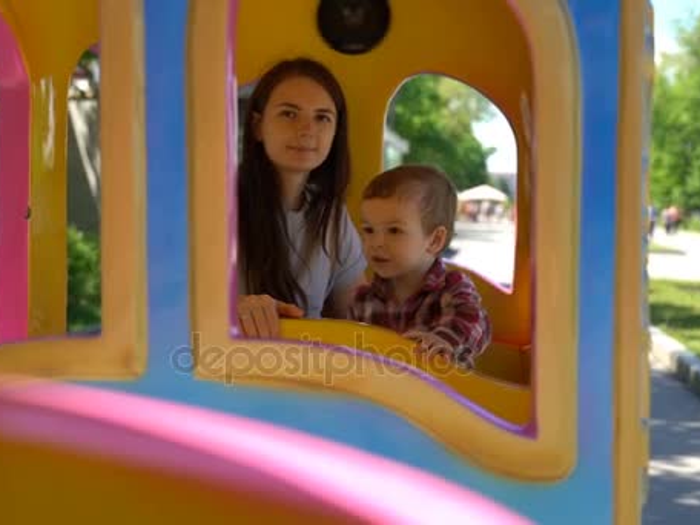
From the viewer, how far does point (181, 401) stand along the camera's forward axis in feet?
4.81

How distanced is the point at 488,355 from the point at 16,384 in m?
1.45

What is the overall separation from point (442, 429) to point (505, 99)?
4.91ft

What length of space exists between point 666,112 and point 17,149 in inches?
1652

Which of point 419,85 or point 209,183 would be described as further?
point 419,85

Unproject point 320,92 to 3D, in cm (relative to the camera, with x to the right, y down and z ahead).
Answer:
(-8, -43, 251)

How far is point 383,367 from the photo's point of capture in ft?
5.04

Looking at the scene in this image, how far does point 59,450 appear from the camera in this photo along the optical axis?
1.28 m

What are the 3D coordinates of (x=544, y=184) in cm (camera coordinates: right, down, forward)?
(30, -12, 153)

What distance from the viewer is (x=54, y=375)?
1.47m

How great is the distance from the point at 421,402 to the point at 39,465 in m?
0.58

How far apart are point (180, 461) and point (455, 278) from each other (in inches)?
47.0

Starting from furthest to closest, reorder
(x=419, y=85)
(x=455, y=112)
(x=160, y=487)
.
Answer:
1. (x=455, y=112)
2. (x=419, y=85)
3. (x=160, y=487)

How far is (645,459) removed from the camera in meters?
1.59

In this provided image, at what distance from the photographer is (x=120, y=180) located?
1.44m

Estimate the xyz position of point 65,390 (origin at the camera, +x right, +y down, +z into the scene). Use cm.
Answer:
(-42, 19, 144)

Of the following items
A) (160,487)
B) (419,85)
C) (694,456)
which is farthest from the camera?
(419,85)

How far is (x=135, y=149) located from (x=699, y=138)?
138 feet

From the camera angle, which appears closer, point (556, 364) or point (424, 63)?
point (556, 364)

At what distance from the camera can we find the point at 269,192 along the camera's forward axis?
2.57 metres

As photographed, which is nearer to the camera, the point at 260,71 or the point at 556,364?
the point at 556,364

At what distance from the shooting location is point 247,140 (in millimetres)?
2636

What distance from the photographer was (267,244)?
2495mm
